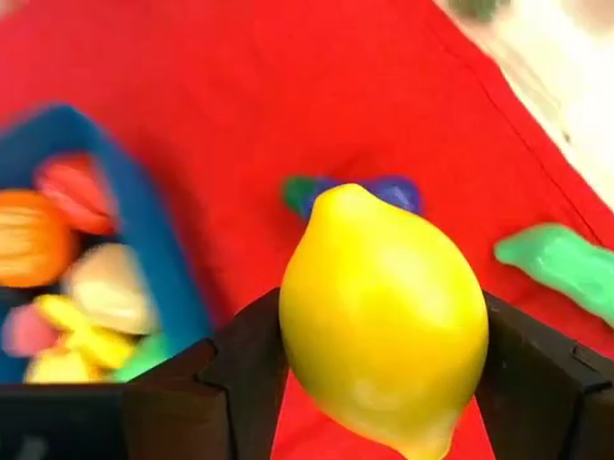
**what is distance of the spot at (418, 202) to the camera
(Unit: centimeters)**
The camera is 19.9 centimeters from the spot at (418, 202).

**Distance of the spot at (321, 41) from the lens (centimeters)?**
I'd say 25.0 centimeters.

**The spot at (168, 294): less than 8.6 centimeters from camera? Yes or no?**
no

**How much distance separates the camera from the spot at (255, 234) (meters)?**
0.234 meters, roughly.

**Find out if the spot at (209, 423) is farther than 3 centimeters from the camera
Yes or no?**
yes

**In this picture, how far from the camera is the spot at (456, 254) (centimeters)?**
Roughly 8.5 centimeters.

